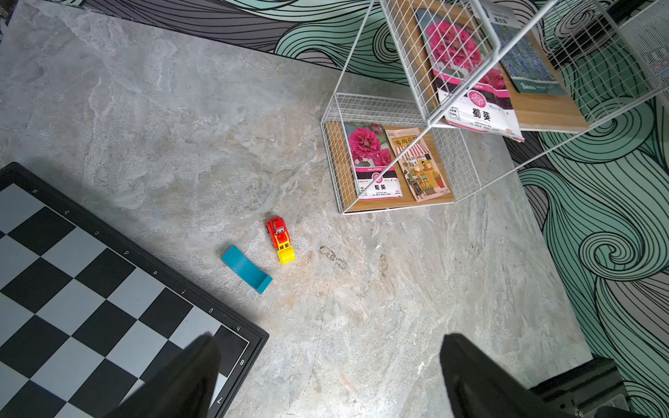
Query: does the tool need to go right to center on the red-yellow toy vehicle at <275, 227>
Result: no
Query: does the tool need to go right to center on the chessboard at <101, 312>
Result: no
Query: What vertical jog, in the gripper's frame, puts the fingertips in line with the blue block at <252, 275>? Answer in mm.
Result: down by 150
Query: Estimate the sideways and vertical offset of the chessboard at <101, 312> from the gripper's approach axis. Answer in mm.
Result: left by 254, down by 121
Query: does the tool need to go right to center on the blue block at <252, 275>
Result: no
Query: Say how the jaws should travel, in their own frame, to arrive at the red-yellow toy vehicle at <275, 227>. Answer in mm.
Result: left by 86, down by 98, forward by 259
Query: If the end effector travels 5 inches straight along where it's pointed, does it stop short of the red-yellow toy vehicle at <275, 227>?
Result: yes
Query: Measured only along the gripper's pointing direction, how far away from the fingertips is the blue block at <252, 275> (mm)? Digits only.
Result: 214
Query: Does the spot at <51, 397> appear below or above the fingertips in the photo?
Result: below
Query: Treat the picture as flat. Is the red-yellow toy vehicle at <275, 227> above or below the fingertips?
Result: above
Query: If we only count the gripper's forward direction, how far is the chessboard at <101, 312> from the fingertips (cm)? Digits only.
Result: 12.3
